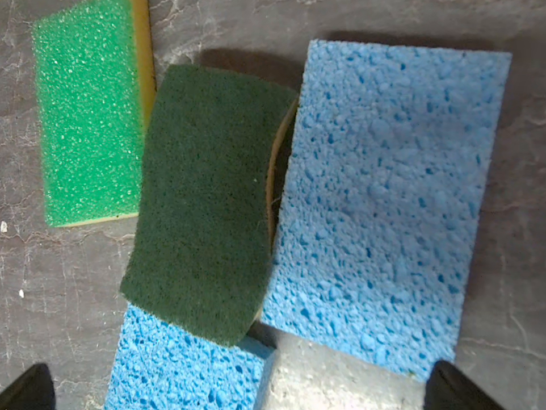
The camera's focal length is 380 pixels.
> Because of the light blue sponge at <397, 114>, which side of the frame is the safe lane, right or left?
left
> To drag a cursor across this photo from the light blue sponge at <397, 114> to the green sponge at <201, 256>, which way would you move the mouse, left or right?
left
